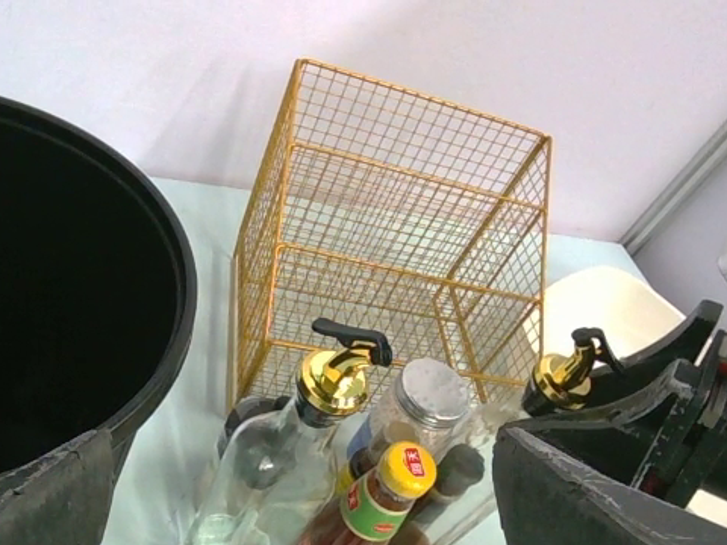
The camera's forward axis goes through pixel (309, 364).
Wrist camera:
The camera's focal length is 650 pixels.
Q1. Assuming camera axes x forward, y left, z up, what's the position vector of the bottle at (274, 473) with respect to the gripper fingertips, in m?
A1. (0.206, 0.017, -0.040)

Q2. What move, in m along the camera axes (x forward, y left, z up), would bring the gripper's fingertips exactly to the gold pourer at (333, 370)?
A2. (0.156, -0.013, 0.016)

